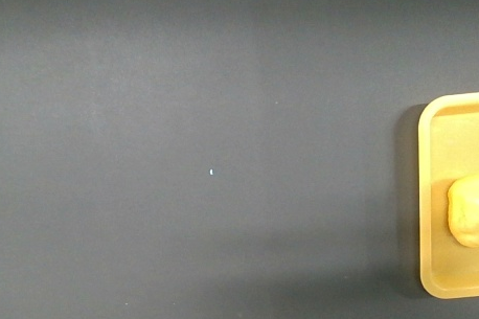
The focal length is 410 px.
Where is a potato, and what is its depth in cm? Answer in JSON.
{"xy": [478, 210], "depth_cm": 50.3}
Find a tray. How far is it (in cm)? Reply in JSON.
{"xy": [434, 161], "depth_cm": 53.3}
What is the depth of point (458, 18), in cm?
50.8
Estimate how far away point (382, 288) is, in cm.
56.3
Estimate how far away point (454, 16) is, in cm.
50.8
